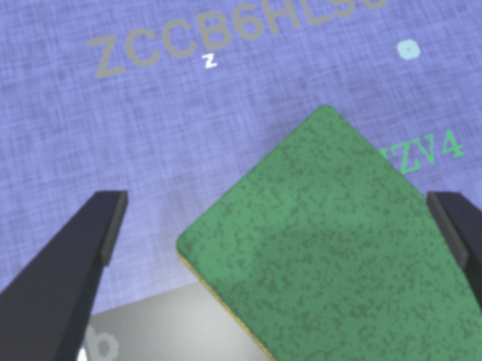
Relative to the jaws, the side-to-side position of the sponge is 0.8 inches to the right.
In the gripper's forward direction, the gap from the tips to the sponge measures 0.9 inches.
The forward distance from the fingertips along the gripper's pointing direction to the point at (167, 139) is 2.8 inches.
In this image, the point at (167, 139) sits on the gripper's left.
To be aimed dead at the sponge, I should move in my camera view down.
